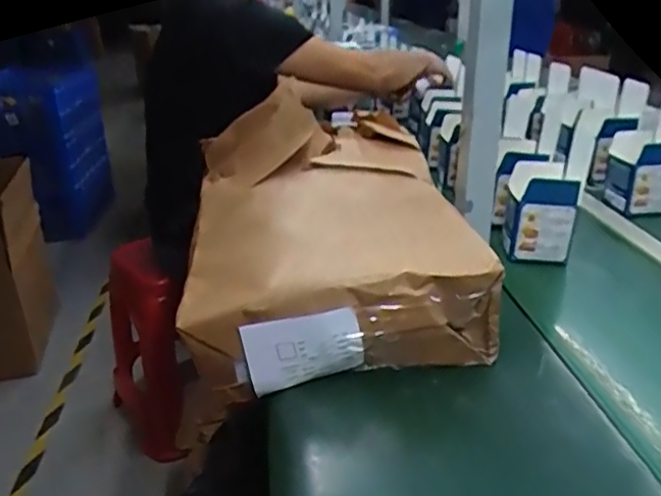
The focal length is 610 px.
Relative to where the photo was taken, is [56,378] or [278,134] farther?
[56,378]

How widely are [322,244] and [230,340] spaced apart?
0.13 metres

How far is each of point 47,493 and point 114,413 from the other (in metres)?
0.30

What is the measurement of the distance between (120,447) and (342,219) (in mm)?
943

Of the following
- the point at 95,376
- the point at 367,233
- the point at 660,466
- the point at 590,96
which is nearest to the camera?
the point at 660,466

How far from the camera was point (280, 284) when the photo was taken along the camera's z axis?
0.59m

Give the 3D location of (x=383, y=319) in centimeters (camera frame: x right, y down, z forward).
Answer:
(5.1, 6.9, 58.8)

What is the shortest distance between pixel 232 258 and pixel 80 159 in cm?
174.4

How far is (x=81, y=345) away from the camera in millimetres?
1757

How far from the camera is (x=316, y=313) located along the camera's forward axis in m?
0.58

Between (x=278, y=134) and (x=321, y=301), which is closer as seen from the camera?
(x=321, y=301)

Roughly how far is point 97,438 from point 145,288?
34.6 cm

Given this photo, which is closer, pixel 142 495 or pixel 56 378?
pixel 142 495

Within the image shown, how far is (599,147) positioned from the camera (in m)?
1.04

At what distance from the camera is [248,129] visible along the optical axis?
86.5 centimetres

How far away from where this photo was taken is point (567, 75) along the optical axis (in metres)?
1.24

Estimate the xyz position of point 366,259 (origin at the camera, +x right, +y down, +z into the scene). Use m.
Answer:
(0.036, 0.012, 0.604)

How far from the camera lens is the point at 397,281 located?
576 mm

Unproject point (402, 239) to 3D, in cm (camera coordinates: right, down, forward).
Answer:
(7.4, -0.9, 63.1)

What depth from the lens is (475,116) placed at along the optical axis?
2.416 ft

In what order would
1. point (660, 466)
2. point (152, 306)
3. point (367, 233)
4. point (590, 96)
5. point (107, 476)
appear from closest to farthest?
point (660, 466)
point (367, 233)
point (590, 96)
point (107, 476)
point (152, 306)

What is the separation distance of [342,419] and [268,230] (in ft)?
0.72

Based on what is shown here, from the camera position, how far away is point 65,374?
1.69 meters
